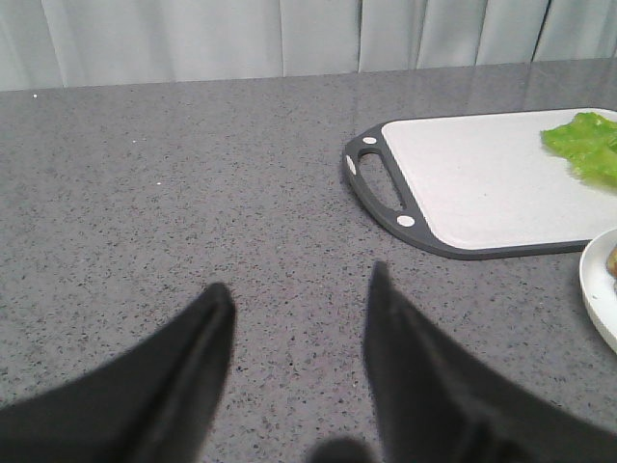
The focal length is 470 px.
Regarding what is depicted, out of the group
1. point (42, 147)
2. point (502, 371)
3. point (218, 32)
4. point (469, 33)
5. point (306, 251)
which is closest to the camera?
point (502, 371)

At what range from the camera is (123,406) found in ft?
0.22

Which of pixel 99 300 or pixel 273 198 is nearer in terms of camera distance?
pixel 99 300

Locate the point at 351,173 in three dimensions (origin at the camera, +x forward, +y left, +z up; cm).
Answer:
(44.5, -4.0, 3.5)

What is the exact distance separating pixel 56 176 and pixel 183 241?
187mm

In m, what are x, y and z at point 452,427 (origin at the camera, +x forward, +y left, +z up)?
(0.073, -0.022, -0.033)

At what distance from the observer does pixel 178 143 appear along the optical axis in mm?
547

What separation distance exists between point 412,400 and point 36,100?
710 mm

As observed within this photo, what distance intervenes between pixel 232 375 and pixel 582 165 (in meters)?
0.39

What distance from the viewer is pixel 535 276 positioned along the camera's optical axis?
36.7cm

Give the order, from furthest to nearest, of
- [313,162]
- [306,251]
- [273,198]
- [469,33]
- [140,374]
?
[469,33], [313,162], [273,198], [306,251], [140,374]

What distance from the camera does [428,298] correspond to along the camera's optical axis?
1.149 ft

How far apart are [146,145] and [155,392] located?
0.51 metres

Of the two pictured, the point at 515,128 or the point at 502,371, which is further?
the point at 515,128

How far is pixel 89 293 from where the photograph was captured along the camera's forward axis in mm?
359

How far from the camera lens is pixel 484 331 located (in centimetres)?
32.5

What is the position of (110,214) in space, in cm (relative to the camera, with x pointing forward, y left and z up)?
(43.7, 18.3, -0.4)

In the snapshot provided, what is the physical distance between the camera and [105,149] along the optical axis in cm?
53.7

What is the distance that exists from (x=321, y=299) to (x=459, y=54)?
1.780 feet

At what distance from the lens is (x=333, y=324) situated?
331mm

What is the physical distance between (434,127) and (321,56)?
0.767ft

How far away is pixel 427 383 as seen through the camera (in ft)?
0.27

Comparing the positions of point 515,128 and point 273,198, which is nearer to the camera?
point 273,198
